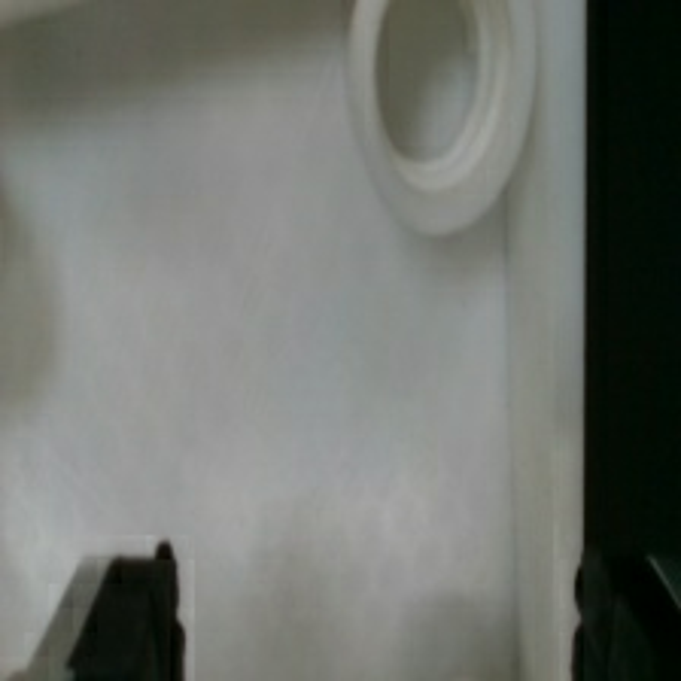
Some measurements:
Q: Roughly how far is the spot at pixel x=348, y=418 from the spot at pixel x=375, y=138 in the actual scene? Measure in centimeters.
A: Around 5.1 centimeters, point to point.
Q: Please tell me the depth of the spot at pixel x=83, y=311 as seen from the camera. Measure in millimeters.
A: About 117 millimeters from the camera.
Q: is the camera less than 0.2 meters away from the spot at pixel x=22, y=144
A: yep
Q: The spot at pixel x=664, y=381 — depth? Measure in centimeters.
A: Approximately 12.9 centimeters.
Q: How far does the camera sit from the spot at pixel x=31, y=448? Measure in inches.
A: That's 4.8 inches.
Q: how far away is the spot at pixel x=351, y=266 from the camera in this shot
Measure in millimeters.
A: Depth: 118 millimeters.
